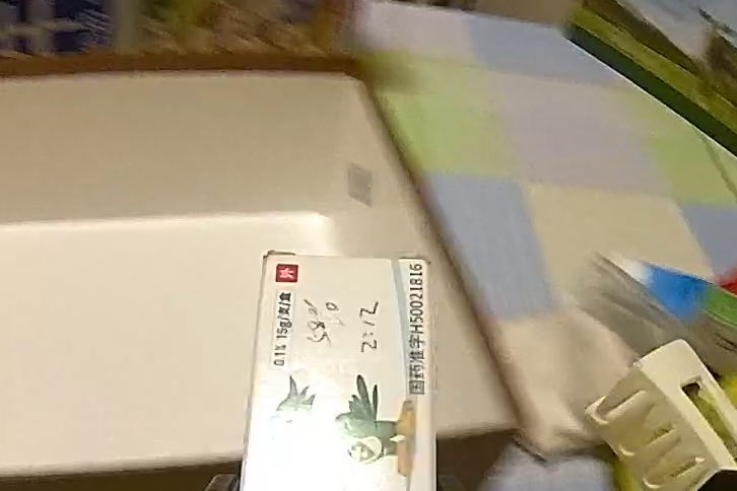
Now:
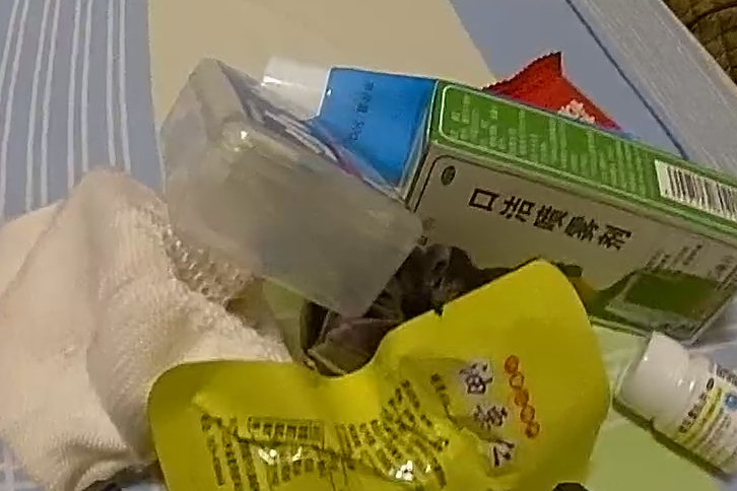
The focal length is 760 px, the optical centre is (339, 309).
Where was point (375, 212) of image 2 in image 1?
[691, 343]
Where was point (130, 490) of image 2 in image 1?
[567, 457]
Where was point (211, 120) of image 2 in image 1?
[633, 294]
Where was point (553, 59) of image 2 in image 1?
out of view
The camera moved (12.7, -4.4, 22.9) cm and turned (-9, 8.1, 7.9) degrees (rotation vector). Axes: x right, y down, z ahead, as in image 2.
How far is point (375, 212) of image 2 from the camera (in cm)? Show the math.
Match in image 1: (691, 343)
Lens distortion: too large to triangulate
Depth ~ 17.9 cm
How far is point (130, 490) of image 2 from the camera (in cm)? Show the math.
Match in image 1: (567, 457)
Lens distortion: too large to triangulate
Depth ~ 18.7 cm
